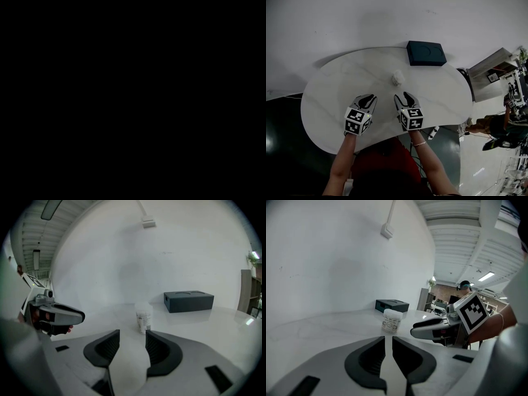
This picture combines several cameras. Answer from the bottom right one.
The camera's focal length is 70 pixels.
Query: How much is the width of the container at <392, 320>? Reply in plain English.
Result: 0.060 m, roughly.
